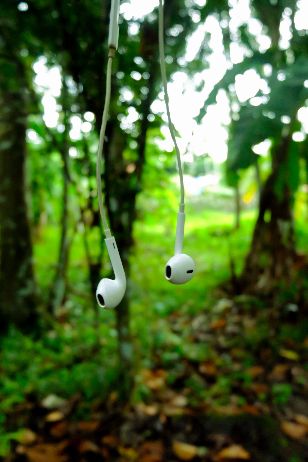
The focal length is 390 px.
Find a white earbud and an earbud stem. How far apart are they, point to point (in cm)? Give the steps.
White earbud: pixel (179, 259), depth ≈ 18.7 cm
Earbud stem: pixel (116, 260), depth ≈ 18.6 cm
Gap in the image plane ≈ 3.1 cm
Depth gap = 18.7 - 18.6 = 0.1 cm
Total distance = √(gap in the image plane² + depth gap²) = √(3.1² + 0.1²) = 3.1 cm
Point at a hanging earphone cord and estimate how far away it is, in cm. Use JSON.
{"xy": [101, 141], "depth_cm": 16.8}
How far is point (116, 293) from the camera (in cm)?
18.0
